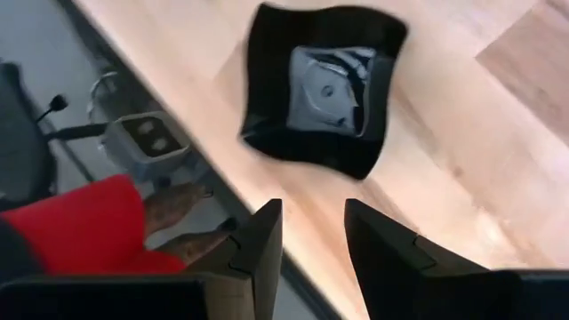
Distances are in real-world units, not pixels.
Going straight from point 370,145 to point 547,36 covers 9.8 centimeters.
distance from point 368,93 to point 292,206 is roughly 10.7 centimeters
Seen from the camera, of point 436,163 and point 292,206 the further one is point 292,206.
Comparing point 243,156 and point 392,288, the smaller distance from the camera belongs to point 392,288.
